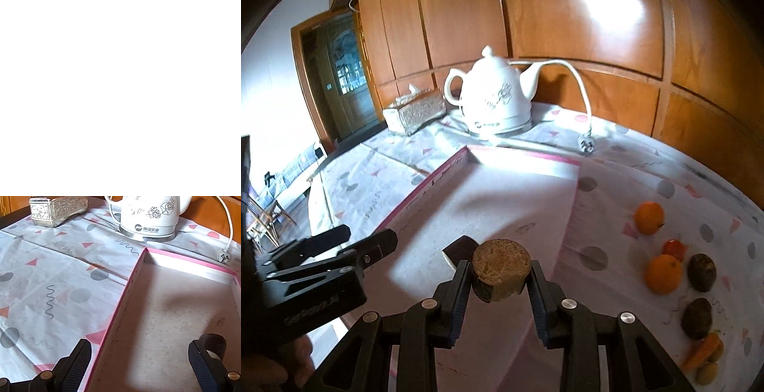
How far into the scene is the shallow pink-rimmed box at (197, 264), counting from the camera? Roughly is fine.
Approximately 276 millimeters.
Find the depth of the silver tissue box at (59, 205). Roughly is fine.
Approximately 410 millimeters.
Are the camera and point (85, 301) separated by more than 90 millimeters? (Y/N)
Y.
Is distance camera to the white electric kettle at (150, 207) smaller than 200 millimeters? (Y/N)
N.
